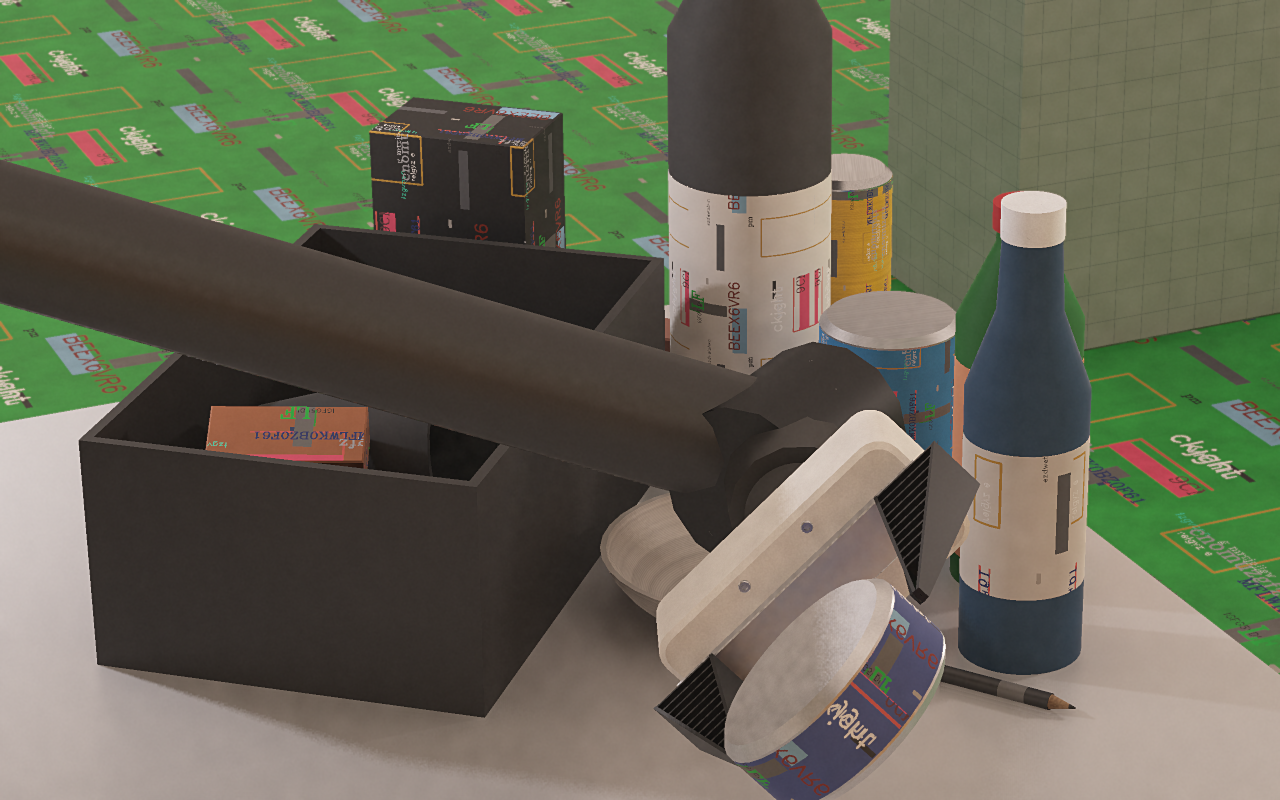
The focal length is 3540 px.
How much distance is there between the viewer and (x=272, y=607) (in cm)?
168.0

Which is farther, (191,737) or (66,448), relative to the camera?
(66,448)

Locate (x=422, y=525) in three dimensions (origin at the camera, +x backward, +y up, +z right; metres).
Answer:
(-1.638, -0.058, -0.101)

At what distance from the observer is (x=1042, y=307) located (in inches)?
64.59

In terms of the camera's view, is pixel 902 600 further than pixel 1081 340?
No

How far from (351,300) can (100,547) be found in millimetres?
298

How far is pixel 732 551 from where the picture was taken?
1.385 m

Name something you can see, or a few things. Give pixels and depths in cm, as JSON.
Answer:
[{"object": "pen", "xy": [1003, 689], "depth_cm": 167.5}]

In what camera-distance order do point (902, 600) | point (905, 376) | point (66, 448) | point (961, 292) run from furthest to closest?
point (961, 292) → point (66, 448) → point (905, 376) → point (902, 600)

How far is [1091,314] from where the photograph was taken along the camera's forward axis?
3959 mm

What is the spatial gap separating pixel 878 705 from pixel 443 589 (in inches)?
17.70

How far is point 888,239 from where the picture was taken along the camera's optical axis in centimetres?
197.5

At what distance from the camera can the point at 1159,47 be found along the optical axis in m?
3.865

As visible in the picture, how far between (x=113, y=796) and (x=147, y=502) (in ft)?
0.492

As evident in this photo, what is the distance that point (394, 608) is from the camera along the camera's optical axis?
1.660 meters

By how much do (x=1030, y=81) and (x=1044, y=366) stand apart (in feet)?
7.235

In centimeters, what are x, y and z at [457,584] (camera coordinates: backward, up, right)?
(-164.5, -8.6, -8.5)

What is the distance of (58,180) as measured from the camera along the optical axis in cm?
145.1
